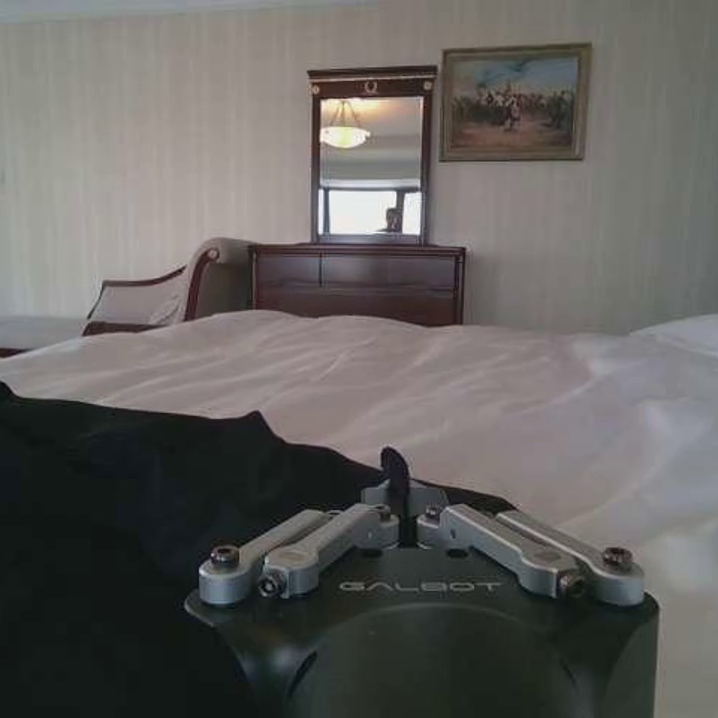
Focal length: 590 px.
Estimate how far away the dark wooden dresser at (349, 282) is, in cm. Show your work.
Real size: about 112.7 cm
Opposite edges: (254, 279), (463, 286)
Apparent size = sqrt((463 - 254)^2 + (286 - 279)^2) = 209 px
Distance from the camera = focal length * real size / apparent size = 590 * 112.7 / 209 = 318.1 cm
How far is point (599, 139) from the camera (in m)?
3.25
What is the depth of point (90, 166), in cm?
377.9
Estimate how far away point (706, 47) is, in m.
3.09
